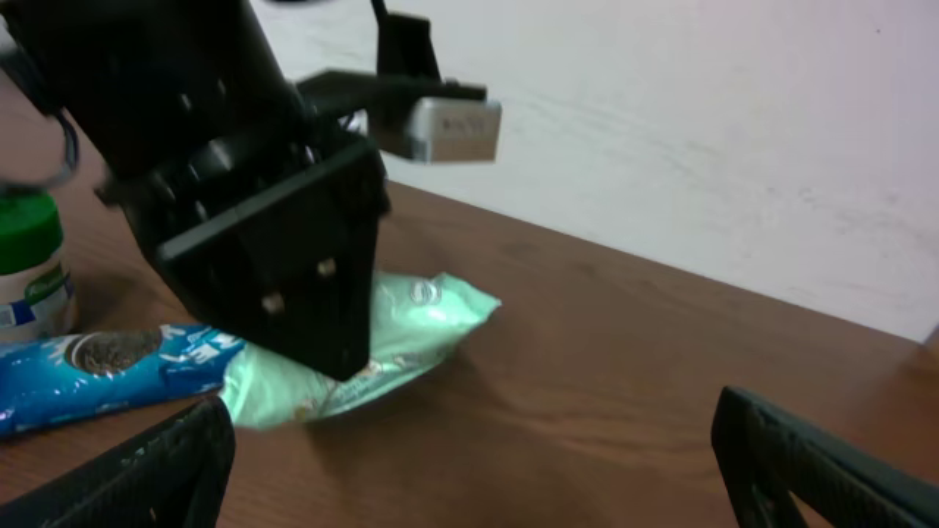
From the camera's view, the hand is located, with respect to the mint-green wipes packet at [279, 398], on the right.
from the camera's view, the ribbed green lid at [31, 229] is, relative to the mint-green wipes packet at [279, 398], on the left.
In image terms, the vertical direction the mint-green wipes packet at [279, 398] must move to reach the jar at [37, 292] is up.
Increasing the gripper's distance from the blue Oreo pack at [74, 376] requires a lateral move to the right.
Carrying the jar at [37, 292] to the mint-green wipes packet at [279, 398] means a horizontal move to the right in the frame.
Considering only the image's vertical axis, the way the mint-green wipes packet at [279, 398] lies from the ribbed green lid at [31, 229] is down.
